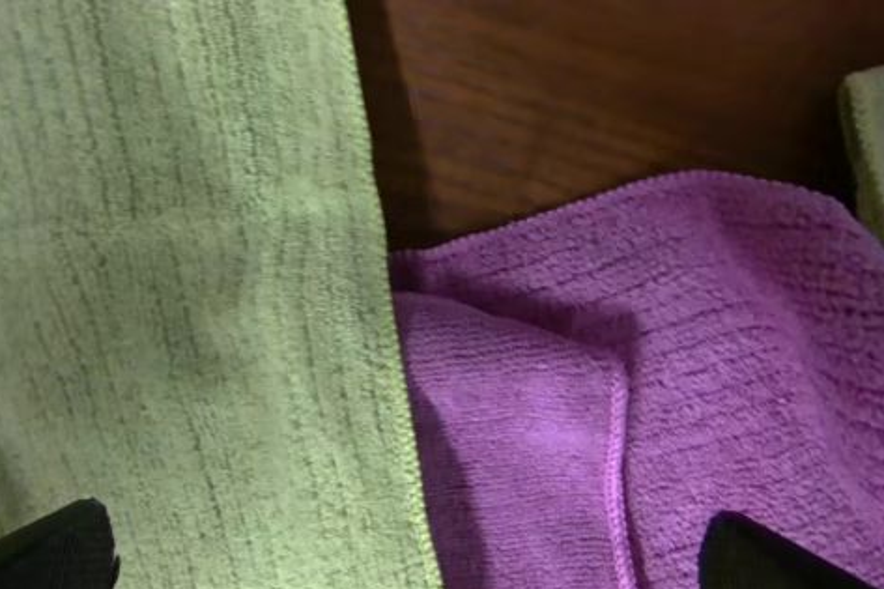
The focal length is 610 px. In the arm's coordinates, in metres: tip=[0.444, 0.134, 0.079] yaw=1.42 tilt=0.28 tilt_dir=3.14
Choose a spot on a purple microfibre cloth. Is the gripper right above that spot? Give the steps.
Purple microfibre cloth: at (679, 358)
Spot straight below the gripper: (413, 429)
Gap right in the image ≈ 0.074 m
Gap up in the image ≈ 0.017 m
Image right, in the arm's axes = (cos(yaw), sin(yaw)) = (cos(1.42), sin(1.42)) = (0.150, 0.989)
Image up, in the arm's axes = (-sin(yaw), cos(yaw)) = (-0.989, 0.150)
Move = gap right × image right + gap up × image up = 0.074 × (0.150, 0.989) + 0.017 × (-0.989, 0.150) = (-0.006, 0.076) m
Target = tip + move = (0.444, 0.134) + (-0.006, 0.076) = (0.438, 0.210) m
Distance to move = √((-0.006)² + 0.076²) = 0.076 m
Lined up (within 0.02 m)? 0.076 ≥ 0.02, so no
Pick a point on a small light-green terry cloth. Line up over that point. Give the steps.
Small light-green terry cloth: at (101, 324)
Spot straight below the gripper: (413, 429)
Gap right in the image ≈ -0.095 m
Gap up in the image ≈ 0.024 m
Image right, in the arm's axes = (cos(yaw), sin(yaw)) = (cos(1.42), sin(1.42)) = (0.150, 0.989)
Image up, in the arm's axes = (-sin(yaw), cos(yaw)) = (-0.989, 0.150)
Move = gap right × image right + gap up × image up = -0.095 × (0.150, 0.989) + 0.024 × (-0.989, 0.150) = (-0.038, -0.090) m
Target = tip + move = (0.444, 0.134) + (-0.038, -0.090) = (0.406, 0.044) m
Distance to move = √((-0.038)² + (-0.090)²) = 0.098 m
Already lined up (within 0.02 m)? 0.098 ≥ 0.02, so no
